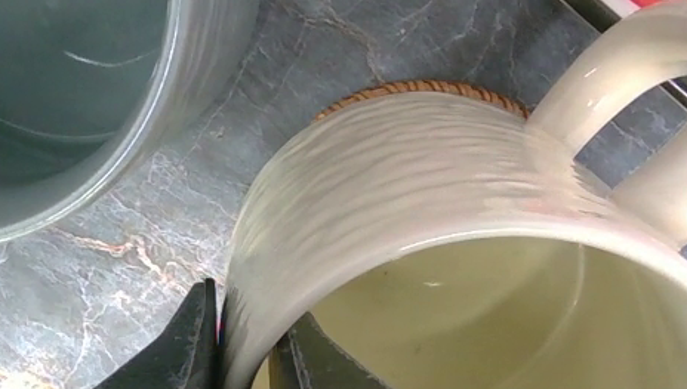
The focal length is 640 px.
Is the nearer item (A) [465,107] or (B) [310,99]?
(A) [465,107]

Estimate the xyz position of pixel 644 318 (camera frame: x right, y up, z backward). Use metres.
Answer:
(0.063, -0.027, -0.144)

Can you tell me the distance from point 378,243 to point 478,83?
0.322ft

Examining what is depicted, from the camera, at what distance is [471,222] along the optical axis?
0.10 metres

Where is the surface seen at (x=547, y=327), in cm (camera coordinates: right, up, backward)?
(5.2, -3.5, -17.5)

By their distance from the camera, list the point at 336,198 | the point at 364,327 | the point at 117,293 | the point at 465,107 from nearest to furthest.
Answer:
the point at 336,198
the point at 465,107
the point at 364,327
the point at 117,293

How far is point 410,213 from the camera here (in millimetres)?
104

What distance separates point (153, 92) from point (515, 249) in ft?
0.39

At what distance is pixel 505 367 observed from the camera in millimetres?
176

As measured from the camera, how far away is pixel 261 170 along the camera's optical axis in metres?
0.18

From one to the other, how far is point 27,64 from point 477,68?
0.13 meters

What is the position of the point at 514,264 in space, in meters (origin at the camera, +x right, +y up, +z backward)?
(0.045, -0.019, -0.180)

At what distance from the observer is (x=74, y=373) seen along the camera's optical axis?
0.21 meters

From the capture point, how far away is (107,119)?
179mm

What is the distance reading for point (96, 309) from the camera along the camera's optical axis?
0.20m

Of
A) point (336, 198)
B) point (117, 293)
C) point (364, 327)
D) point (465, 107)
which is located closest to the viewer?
point (336, 198)

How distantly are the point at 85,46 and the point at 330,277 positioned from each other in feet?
0.38

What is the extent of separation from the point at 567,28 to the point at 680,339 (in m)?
0.09

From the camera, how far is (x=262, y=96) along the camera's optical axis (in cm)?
18.1

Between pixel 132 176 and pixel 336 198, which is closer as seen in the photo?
pixel 336 198

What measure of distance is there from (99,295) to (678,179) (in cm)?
16.2

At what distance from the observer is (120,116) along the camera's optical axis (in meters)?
0.18

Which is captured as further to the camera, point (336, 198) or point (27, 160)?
point (27, 160)
